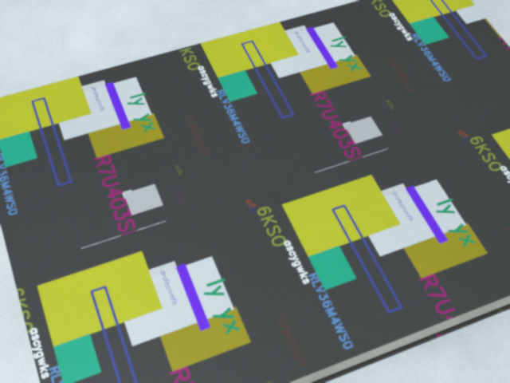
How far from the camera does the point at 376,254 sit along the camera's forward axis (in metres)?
0.245

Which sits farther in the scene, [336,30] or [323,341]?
[336,30]

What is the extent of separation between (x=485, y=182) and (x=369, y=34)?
0.268 feet

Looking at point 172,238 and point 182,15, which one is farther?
point 182,15

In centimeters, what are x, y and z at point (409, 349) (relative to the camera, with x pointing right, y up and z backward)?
(5.1, -5.2, -24.2)

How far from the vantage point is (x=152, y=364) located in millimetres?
222

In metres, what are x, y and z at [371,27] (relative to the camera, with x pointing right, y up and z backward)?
(0.049, 0.068, -0.305)

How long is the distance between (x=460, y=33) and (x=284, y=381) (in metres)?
0.168

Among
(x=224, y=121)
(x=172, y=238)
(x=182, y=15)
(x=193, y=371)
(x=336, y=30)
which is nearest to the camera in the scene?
(x=193, y=371)

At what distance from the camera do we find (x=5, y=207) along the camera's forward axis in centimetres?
25.2

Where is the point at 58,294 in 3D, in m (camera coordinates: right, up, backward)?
(-0.063, -0.033, -0.234)

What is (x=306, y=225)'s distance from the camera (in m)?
0.250

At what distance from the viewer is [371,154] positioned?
26.8cm

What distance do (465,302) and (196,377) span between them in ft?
0.293

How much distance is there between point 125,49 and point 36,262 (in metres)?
0.115

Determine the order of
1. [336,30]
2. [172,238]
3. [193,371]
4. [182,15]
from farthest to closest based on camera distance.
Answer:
[182,15] → [336,30] → [172,238] → [193,371]

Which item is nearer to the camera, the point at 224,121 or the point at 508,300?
the point at 508,300

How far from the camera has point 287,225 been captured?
0.250m

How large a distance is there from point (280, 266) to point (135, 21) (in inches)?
5.72

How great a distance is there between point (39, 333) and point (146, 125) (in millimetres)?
87

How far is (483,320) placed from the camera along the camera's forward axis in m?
0.249

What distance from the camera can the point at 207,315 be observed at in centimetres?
23.1

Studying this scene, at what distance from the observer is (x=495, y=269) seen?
0.796 ft
